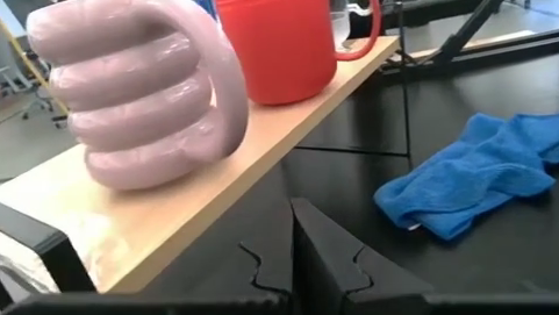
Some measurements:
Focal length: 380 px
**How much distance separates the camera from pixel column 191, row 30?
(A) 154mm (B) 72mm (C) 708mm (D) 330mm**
(A)

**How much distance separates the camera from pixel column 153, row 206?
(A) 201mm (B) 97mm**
(A)

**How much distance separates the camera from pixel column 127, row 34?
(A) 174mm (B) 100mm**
(A)

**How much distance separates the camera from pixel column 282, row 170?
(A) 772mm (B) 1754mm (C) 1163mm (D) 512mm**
(D)

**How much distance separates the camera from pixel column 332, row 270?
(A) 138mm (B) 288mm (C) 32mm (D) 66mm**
(D)

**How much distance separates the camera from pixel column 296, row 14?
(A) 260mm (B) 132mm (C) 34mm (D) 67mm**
(A)

